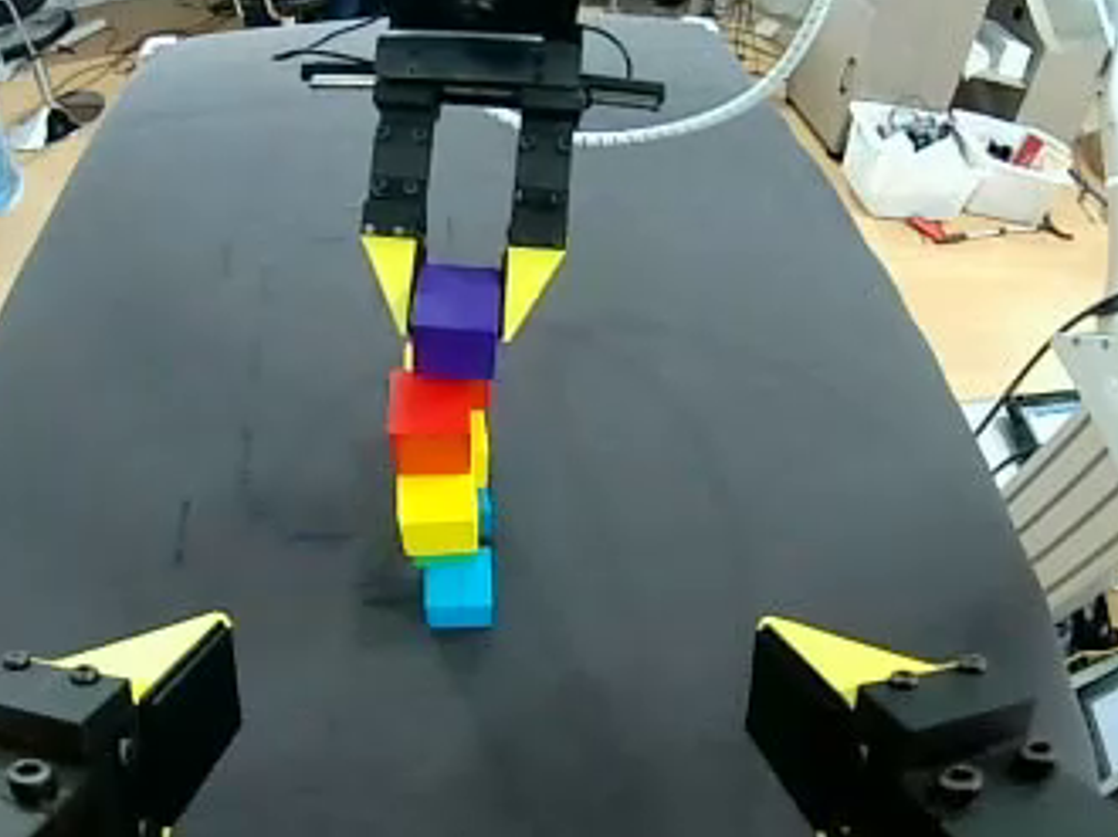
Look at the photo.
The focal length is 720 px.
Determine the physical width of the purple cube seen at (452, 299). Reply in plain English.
The true width of the purple cube seen at (452, 299) is 0.031 m.

